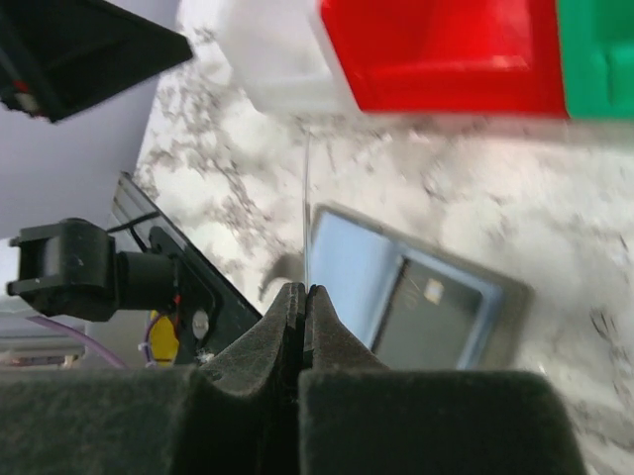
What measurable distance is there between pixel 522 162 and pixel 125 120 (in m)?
0.611

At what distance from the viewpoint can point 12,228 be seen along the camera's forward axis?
0.632 meters

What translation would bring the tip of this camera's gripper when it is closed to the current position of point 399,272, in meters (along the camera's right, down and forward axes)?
(0.051, 0.001, 0.102)

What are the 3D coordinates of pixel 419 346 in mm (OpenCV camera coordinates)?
(56, 60, 234)

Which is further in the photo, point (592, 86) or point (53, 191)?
point (53, 191)

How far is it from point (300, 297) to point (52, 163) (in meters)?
0.641

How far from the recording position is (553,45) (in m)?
0.159

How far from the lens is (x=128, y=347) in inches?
22.90

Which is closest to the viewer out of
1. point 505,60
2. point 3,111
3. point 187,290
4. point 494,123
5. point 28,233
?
point 505,60

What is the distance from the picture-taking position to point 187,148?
0.521m

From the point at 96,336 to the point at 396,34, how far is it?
654mm

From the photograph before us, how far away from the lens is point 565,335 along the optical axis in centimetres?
19.2

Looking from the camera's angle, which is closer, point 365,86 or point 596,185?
point 596,185

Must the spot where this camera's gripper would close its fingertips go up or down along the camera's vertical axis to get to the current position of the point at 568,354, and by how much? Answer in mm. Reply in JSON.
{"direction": "down", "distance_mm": 33}

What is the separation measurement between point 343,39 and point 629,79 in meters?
0.137

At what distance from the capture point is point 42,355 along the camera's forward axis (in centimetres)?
66.4

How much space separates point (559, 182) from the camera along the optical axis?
0.202 metres

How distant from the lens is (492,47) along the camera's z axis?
0.762 ft

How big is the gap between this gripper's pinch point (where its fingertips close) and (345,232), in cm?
14.3

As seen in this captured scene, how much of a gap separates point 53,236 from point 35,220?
312mm

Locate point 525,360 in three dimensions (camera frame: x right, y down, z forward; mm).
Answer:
(100, 59, 204)

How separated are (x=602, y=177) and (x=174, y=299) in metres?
0.405

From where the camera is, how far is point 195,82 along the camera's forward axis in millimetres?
527

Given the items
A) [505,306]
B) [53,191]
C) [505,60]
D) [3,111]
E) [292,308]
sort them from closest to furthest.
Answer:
[292,308] < [505,60] < [505,306] < [3,111] < [53,191]

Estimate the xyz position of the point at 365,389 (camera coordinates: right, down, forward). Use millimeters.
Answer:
(4, 12, 33)

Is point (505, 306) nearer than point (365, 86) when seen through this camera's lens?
Yes

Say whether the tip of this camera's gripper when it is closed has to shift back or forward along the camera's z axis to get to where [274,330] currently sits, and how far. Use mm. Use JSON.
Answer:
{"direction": "back", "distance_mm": 48}
